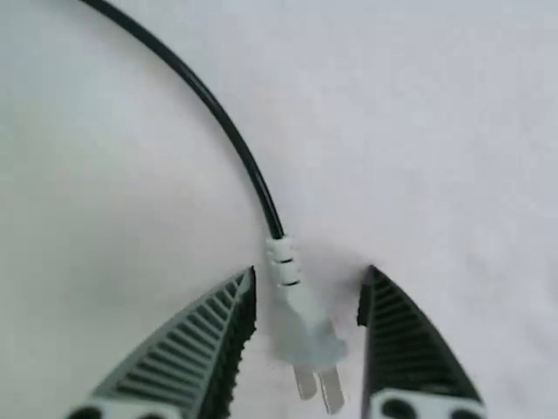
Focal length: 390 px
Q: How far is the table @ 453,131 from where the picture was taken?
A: 10.8 cm
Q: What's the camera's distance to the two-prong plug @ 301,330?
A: 11.9 cm
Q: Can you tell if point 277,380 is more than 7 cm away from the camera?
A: yes
